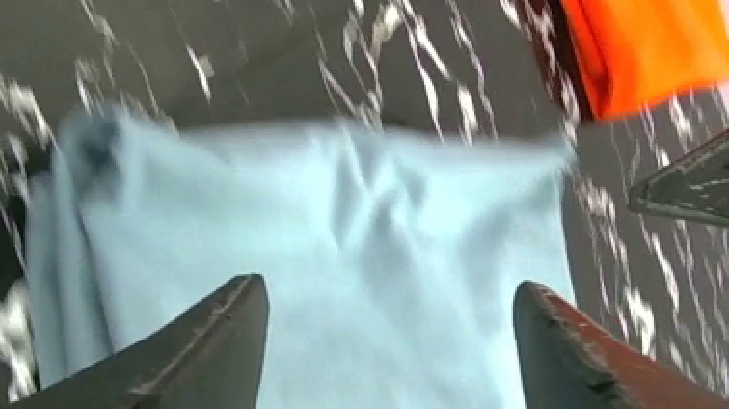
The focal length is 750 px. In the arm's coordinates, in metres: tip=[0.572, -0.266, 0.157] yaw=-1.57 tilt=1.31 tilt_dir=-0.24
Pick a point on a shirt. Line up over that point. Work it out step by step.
Shirt: pixel (340, 336)
Spot straight below the gripper: (104, 369)
Offset right in the picture ~ 0.088 m
Offset up in the picture ~ 0.021 m
Picture right, in the arm's axes = (cos(yaw), sin(yaw)) = (cos(-1.57), sin(-1.57)) = (0.001, -1.000)
Picture up, in the arm's axes = (-sin(yaw), cos(yaw)) = (1.000, 0.001)
Move = offset right * picture right + offset up * picture up = 0.088 * (0.001, -1.000) + 0.021 * (1.000, 0.001) = (0.021, -0.088) m
Target = tip + move = (0.572, -0.266) + (0.021, -0.088) = (0.593, -0.354) m
Distance to move = sqrt(0.021**2 + (-0.088)**2) = 0.090 m
Lined up to begin with (within 0.02 m)? 0.090 >= 0.02, so no
